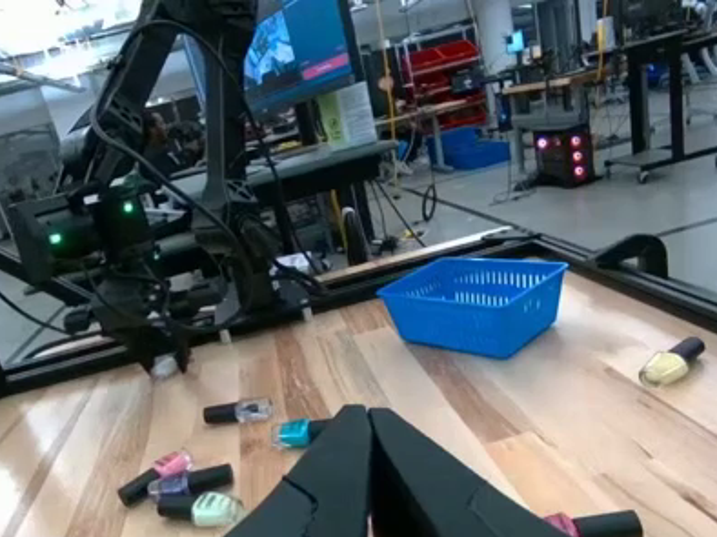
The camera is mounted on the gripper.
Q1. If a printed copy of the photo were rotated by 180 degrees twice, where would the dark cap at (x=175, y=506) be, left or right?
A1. left

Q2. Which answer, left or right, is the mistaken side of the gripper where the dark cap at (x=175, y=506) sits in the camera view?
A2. right

